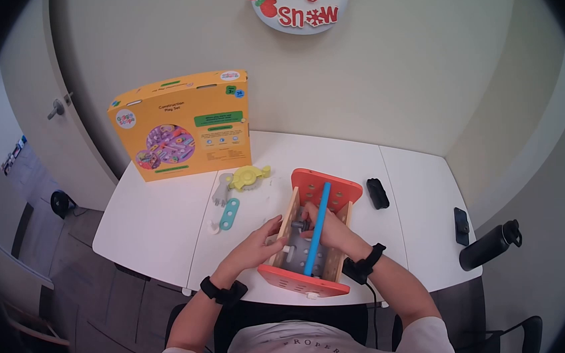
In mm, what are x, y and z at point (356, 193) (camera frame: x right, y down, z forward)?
(176, 40, 470)

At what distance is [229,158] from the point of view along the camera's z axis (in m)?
0.640

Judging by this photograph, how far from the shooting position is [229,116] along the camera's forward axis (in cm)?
51.5

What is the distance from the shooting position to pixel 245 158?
65.4cm

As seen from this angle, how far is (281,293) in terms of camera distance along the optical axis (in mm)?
416

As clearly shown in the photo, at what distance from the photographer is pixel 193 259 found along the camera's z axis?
47.8 cm

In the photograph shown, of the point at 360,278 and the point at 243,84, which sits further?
the point at 243,84

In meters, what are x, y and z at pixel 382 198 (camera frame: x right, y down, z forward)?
(0.323, 0.071, 0.607)

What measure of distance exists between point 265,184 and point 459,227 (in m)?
0.761

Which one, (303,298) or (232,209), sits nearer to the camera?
(303,298)

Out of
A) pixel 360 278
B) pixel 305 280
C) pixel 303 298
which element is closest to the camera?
pixel 305 280

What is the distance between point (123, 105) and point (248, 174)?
0.422 m

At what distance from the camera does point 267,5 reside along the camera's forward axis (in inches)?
15.13

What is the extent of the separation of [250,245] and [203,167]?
1.164 ft

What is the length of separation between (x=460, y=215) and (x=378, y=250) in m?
0.598

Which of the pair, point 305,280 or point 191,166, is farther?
point 191,166

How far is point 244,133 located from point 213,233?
0.293 m

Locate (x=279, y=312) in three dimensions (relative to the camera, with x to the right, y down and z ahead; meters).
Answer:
(-0.009, 0.343, 0.436)

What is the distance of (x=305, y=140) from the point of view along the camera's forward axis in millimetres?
731

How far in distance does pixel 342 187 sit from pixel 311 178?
3.00 inches

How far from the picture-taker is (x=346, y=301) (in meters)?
0.425

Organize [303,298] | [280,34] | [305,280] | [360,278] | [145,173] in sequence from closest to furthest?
1. [305,280]
2. [360,278]
3. [303,298]
4. [280,34]
5. [145,173]

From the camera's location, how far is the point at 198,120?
1.647 ft
